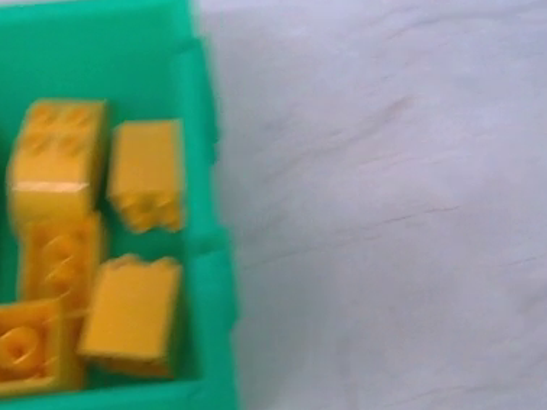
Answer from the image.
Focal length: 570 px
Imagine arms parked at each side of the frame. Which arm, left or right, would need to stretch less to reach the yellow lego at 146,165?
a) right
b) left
b
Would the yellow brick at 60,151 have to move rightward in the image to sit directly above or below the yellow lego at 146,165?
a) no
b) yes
b
